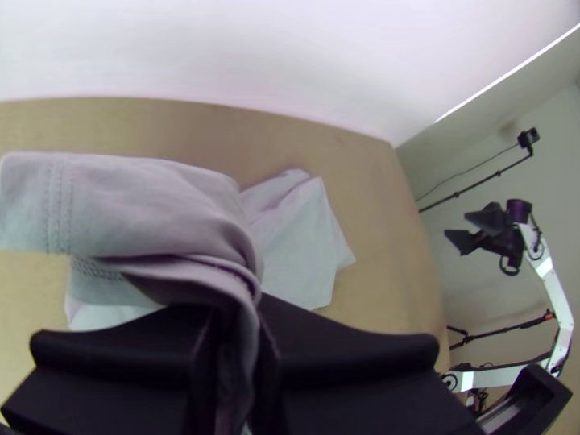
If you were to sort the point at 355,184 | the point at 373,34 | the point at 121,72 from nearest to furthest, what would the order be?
the point at 121,72 → the point at 373,34 → the point at 355,184

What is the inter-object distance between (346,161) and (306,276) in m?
0.32

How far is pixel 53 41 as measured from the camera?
7.36 inches

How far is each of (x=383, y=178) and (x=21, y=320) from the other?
2.597 feet

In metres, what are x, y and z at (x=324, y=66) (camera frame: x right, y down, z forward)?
(0.075, -0.279, 0.465)

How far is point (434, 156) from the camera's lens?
167.6 cm

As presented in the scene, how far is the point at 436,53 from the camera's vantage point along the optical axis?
0.51m

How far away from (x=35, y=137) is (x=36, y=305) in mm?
208

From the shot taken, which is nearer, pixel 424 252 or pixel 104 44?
pixel 104 44

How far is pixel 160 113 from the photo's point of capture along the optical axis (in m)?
0.36

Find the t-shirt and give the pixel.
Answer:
(132, 201)

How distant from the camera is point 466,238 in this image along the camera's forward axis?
526 mm

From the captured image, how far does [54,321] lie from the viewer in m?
0.19

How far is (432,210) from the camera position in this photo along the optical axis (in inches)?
65.81

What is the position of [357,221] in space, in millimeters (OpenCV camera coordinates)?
(140, 7, 568)

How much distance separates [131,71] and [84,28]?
0.11m

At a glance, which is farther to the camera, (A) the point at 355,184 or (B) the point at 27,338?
(A) the point at 355,184

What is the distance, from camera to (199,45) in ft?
1.05
